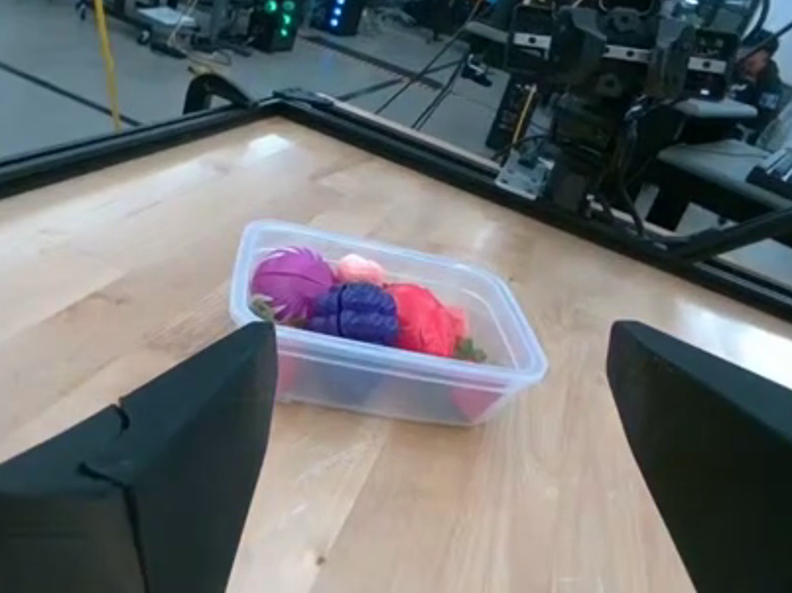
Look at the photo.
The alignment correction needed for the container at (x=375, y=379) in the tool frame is 1.9 centimetres left and 12.2 centimetres down.
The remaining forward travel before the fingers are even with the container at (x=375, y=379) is 18.9 centimetres.
